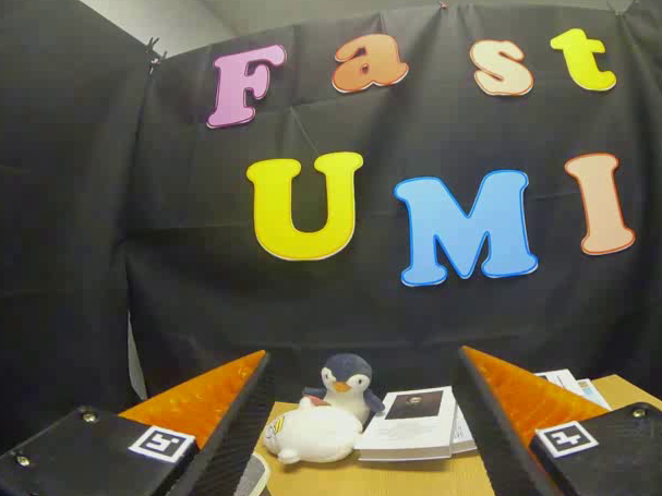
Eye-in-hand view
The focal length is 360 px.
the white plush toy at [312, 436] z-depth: 55.9 cm.
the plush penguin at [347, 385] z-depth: 66.7 cm.
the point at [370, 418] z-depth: 67.7 cm.
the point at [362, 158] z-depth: 94.2 cm.
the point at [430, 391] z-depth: 72.7 cm.
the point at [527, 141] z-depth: 81.6 cm.
